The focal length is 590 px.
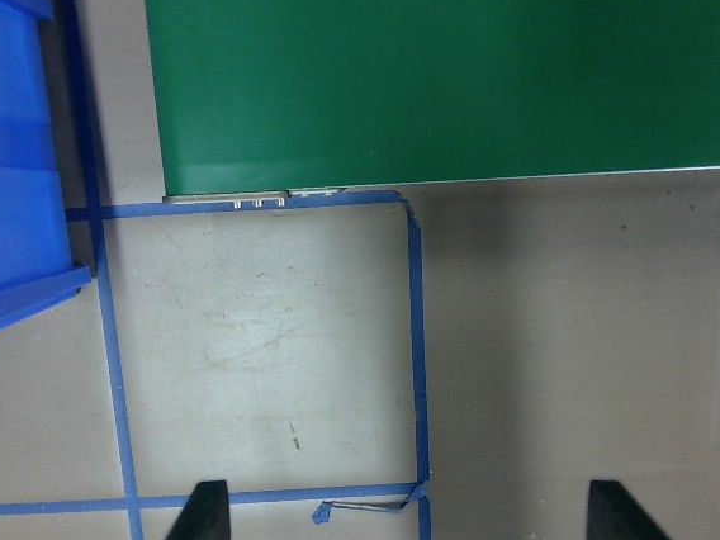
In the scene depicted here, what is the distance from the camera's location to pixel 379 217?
0.447 meters

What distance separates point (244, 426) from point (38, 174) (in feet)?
0.787

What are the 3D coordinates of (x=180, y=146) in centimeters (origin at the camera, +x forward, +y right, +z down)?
(37.1, -11.2, -7.7)

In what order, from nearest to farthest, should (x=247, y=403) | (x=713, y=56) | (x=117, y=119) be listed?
(x=713, y=56), (x=117, y=119), (x=247, y=403)

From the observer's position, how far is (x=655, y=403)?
0.471m

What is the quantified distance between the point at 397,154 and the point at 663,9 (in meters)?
0.185

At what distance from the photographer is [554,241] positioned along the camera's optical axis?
1.478 ft

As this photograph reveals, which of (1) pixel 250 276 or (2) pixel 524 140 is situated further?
(1) pixel 250 276

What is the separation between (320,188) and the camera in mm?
376

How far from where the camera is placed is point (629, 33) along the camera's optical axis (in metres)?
0.363

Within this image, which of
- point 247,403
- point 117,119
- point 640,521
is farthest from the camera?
point 247,403

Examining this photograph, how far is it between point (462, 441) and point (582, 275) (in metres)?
0.164

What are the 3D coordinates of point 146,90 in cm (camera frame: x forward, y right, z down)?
(43.3, -15.5, -13.1)

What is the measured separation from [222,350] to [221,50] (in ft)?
0.733

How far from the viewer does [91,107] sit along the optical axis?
43.5 cm

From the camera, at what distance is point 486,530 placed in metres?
0.488

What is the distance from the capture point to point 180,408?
47.1cm

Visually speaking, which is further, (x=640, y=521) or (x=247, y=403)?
(x=247, y=403)

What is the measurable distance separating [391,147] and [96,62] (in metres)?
0.229

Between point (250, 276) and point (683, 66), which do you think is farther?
point (250, 276)

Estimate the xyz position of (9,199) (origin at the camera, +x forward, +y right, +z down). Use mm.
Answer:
(374, -221, -44)

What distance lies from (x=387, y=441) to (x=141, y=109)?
1.042 feet

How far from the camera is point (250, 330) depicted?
1.513 feet
